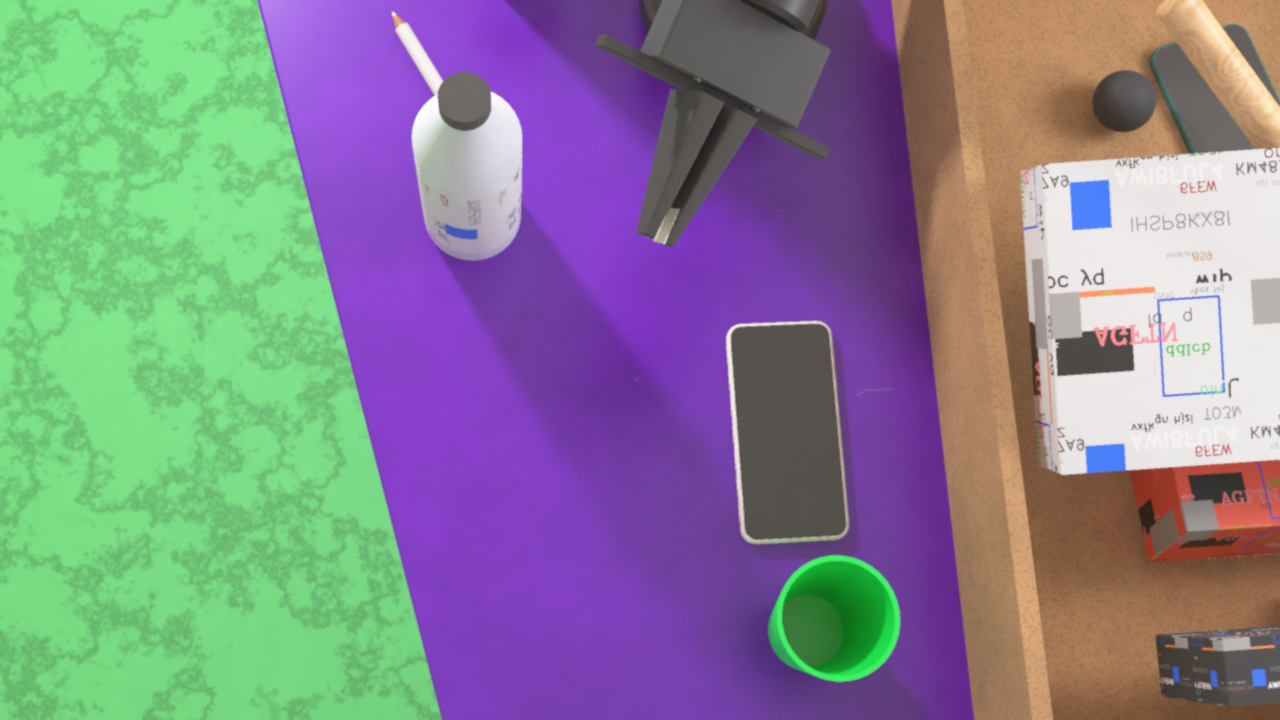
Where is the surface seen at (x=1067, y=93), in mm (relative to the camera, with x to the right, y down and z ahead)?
(302, -188, 1158)

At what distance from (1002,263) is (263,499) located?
3.452 feet

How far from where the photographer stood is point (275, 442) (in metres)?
1.908

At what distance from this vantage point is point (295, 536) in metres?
1.885

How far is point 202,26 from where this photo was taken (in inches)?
79.57

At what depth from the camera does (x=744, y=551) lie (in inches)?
42.04

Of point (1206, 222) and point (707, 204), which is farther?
point (707, 204)

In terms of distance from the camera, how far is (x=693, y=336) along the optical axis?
43.27 inches

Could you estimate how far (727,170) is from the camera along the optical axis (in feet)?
3.703

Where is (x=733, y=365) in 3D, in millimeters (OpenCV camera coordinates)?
(62, 4, 1088)

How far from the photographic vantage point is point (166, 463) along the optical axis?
6.211 feet

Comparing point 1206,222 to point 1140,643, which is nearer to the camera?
point 1206,222

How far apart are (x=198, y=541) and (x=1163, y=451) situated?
4.047 ft

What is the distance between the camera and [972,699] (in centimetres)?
105.6

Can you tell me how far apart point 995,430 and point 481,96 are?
0.361 metres

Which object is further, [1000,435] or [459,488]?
[459,488]

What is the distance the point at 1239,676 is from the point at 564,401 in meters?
0.445
